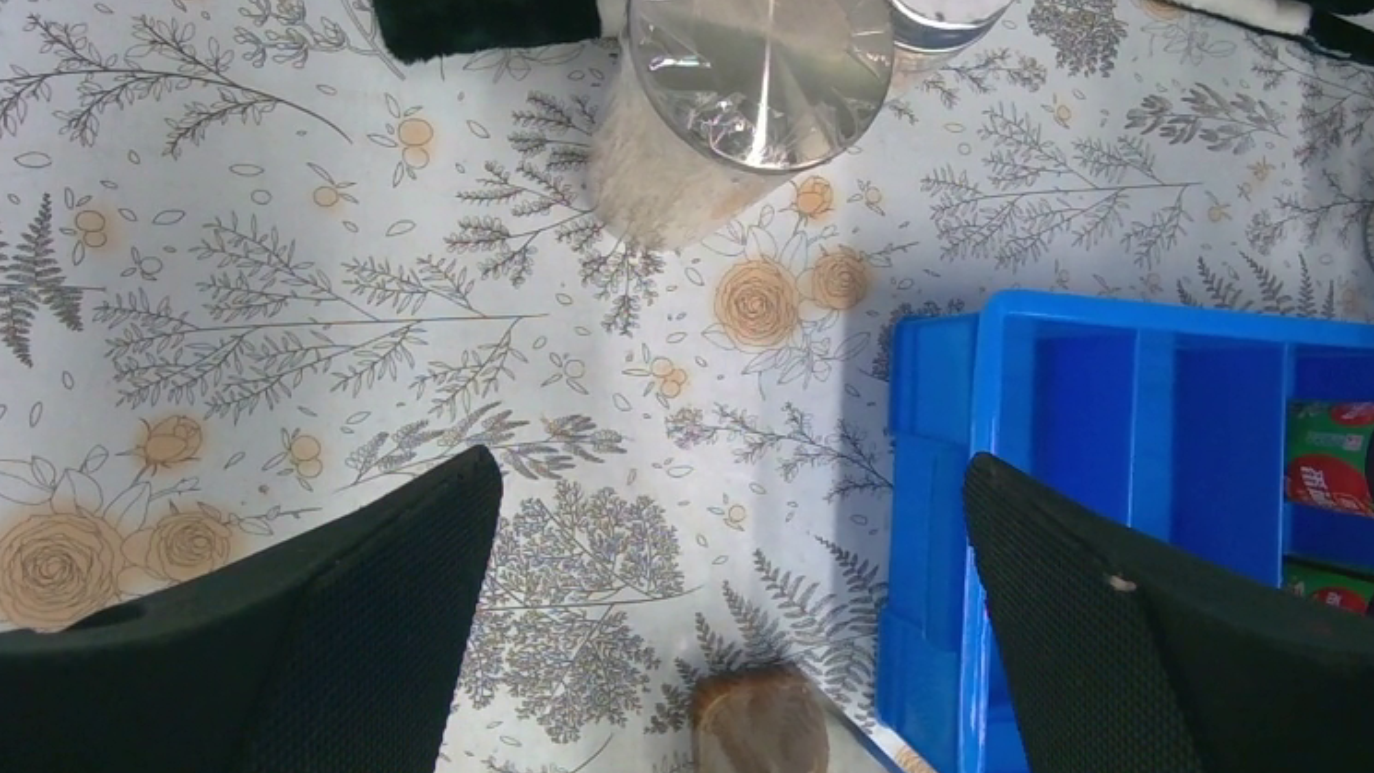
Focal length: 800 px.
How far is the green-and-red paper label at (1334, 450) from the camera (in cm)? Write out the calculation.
Real size ≈ 4.8 cm
Edges: (1326, 508), (1341, 404)
Size in pixels = sqrt((1341 - 1326)^2 + (508 - 404)^2) = 105 px
Depth = focal length * real size / size in pixels = 800 * 4.8 / 105 = 36.6 cm
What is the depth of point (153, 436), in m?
0.288
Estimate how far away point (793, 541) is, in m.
0.356
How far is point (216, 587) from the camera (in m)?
0.083
